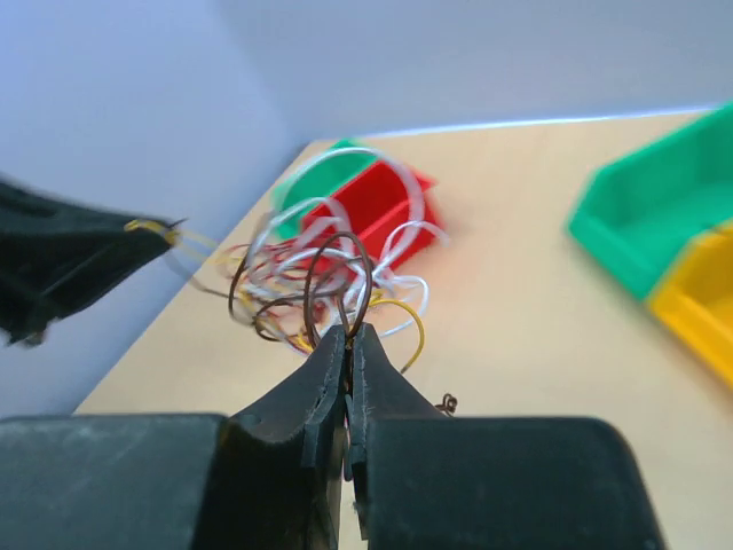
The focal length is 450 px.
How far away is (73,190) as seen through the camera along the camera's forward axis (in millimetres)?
674

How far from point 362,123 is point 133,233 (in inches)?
25.04

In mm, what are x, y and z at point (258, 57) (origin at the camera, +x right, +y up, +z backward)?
(-207, 413, -841)

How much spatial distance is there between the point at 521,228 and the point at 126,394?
0.577 m

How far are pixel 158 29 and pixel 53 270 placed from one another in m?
0.646

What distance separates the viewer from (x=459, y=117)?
0.722 m

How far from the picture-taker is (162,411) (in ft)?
1.902

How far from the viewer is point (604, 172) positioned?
1.375 ft

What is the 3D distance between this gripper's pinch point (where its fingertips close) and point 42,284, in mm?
218

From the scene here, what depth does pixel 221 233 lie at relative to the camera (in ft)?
2.876

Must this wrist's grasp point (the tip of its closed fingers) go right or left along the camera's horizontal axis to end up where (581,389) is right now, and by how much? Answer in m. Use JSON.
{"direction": "right", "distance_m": 0.182}

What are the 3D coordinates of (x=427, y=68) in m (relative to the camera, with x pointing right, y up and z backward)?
(0.089, 0.319, -0.682)

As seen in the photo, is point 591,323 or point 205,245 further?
point 205,245

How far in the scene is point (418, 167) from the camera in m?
0.706

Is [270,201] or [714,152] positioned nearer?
[714,152]

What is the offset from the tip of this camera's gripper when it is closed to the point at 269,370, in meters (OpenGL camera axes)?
(-0.114, -0.092, -0.397)

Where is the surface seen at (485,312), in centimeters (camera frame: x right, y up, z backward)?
(12.0, -3.5, -46.8)

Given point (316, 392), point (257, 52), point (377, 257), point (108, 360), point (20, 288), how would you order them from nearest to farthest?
point (316, 392)
point (20, 288)
point (377, 257)
point (108, 360)
point (257, 52)

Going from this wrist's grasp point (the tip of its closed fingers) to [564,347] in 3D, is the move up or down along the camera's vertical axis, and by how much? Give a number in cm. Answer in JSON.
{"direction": "down", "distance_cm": 4.3}

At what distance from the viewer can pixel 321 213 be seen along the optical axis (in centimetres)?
59.0

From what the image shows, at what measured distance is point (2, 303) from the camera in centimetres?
25.2

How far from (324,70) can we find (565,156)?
44.0 centimetres

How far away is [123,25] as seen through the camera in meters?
0.696

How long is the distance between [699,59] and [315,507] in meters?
0.642

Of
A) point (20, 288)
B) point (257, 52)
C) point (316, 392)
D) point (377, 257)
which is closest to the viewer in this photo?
point (316, 392)

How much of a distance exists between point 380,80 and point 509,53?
0.723 ft

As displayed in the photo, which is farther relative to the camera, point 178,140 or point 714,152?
point 178,140
